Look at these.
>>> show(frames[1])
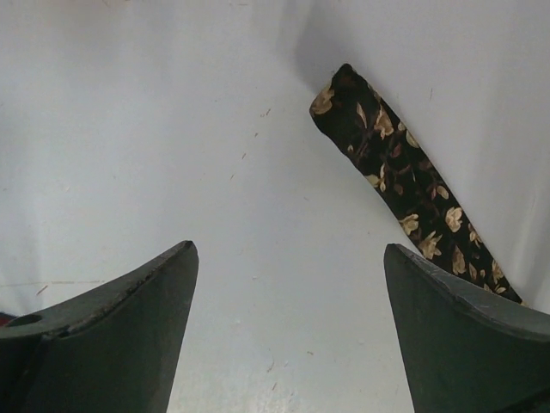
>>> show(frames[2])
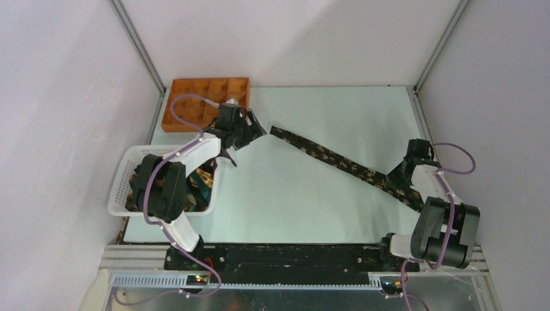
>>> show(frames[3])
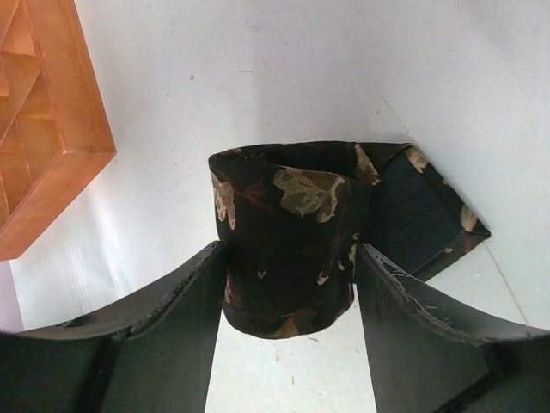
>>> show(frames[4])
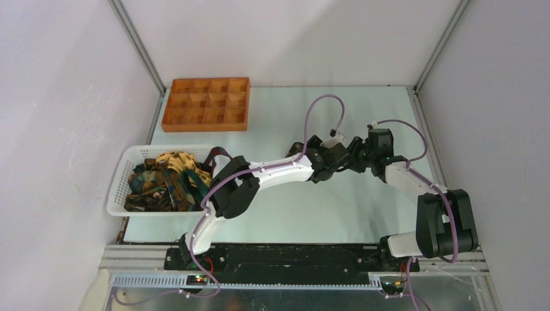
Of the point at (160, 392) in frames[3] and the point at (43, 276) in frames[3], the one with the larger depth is the point at (43, 276) in frames[3].
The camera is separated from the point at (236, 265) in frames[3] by 15 cm.
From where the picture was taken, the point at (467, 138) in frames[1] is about 34 cm away.
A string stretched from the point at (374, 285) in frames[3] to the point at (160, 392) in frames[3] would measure 7 cm.
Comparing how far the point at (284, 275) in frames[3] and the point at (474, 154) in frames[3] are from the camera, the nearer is the point at (284, 275) in frames[3].
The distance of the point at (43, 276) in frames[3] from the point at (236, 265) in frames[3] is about 48 cm.
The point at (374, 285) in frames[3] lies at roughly 11 cm from the camera.
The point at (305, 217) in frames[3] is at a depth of 14 cm.
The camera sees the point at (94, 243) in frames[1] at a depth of 20 cm.
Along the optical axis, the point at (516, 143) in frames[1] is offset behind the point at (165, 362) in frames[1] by 27 cm.
